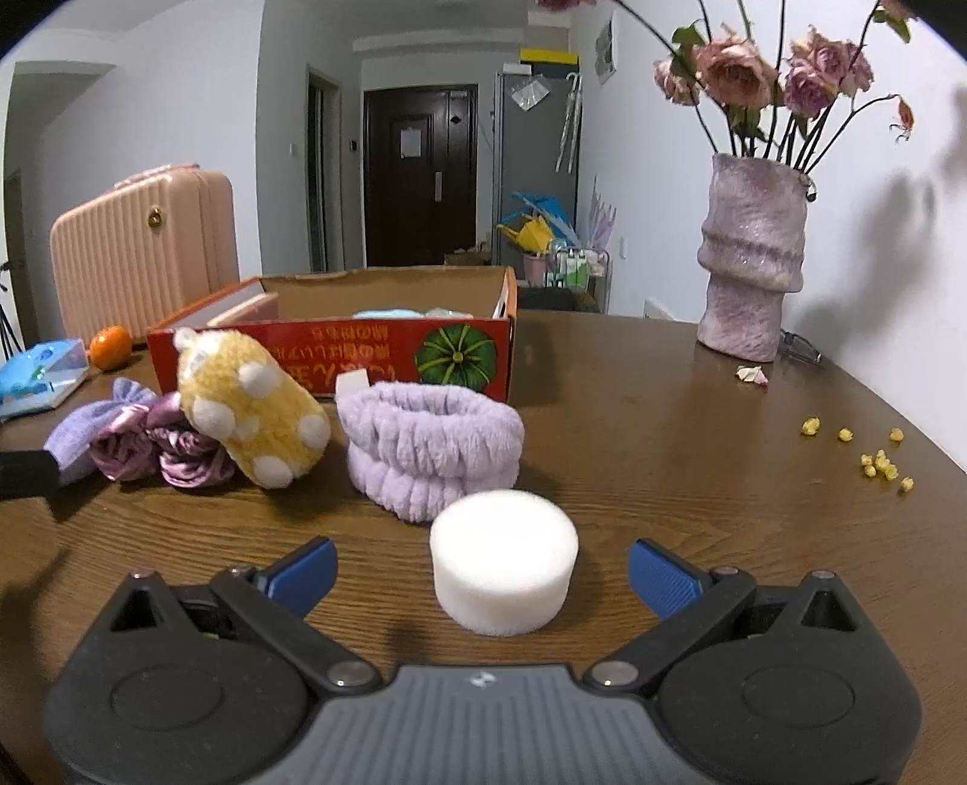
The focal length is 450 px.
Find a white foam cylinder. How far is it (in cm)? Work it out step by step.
Position in the image: (505, 559)
Edge pixels: (433, 570), (577, 555)
Span in the image = √((577 − 433)² + (570 − 555)²) = 145 px
True span ≈ 5.7 cm
Depth = focal length × true span ÷ span in the image = 450 × 5.7 ÷ 145 = 17.7 cm
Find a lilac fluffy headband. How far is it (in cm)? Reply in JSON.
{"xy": [423, 441], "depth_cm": 21.0}
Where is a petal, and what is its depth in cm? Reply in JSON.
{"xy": [753, 375], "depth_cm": 40.5}
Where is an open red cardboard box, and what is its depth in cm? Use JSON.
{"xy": [387, 354], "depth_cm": 31.9}
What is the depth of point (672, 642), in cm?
6.4
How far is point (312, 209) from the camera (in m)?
3.20
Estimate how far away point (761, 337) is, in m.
0.45
